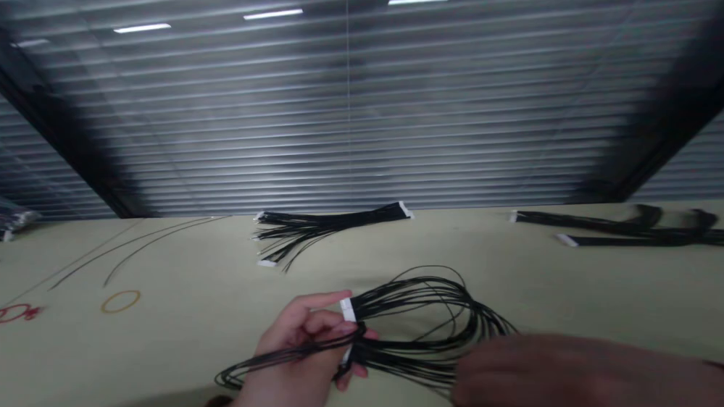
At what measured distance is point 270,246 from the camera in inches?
14.51

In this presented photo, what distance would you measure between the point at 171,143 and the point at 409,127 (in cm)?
45.1

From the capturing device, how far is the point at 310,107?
421mm

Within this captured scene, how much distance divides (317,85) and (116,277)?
51.1 centimetres

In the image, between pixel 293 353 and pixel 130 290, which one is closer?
pixel 293 353

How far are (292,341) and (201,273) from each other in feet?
0.774

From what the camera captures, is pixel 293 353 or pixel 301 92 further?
pixel 301 92

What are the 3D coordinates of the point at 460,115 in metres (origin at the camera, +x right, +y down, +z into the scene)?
(0.156, -0.189, 0.458)

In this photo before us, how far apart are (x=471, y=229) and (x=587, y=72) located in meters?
0.344

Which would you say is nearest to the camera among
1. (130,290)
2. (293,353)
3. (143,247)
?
(293,353)

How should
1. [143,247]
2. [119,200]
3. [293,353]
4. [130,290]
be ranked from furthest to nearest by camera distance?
[119,200] → [143,247] → [130,290] → [293,353]

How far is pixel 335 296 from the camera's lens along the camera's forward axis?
17.3 cm

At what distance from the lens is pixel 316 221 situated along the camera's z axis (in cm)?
45.9

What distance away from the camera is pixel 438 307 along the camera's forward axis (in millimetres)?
249

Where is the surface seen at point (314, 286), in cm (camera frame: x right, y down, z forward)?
(-6.4, 14.9, 28.5)

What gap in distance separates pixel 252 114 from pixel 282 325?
1.466ft

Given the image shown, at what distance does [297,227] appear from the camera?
1.420 feet

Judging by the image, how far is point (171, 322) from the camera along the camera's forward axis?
209mm

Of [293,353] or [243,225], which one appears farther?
[243,225]

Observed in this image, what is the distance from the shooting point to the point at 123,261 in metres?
0.301

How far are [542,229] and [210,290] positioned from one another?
1.785 feet

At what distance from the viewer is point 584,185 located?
59.7 cm

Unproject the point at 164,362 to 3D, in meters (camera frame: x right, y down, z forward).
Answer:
(-0.200, 0.216, 0.173)
